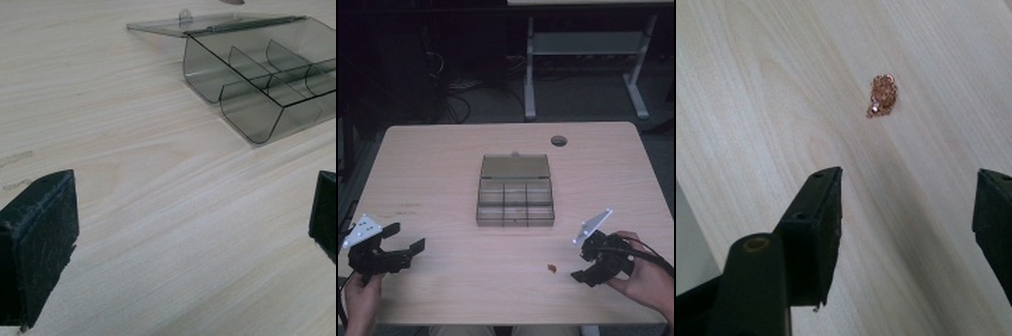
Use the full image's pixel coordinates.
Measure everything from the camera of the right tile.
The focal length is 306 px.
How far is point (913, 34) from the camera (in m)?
0.159
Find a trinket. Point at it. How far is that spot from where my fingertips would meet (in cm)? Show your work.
Where the fingertips would meet: pixel (902, 185), depth ≈ 11.2 cm
Trinket: pixel (883, 95), depth ≈ 15.6 cm
Forward = object depth - fingertip depth = 15.6 - 11.2 = 4.4 cm
Right of the fingertips ≈ -0.6 cm
Down from the fingertips ≈ -4.3 cm
Straight-line distance = √(forward² + right² + down²) = √(4.4² + (-0.6)² + (-4.3)²) = 6.2 cm
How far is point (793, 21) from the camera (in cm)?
16.3
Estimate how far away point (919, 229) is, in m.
0.148
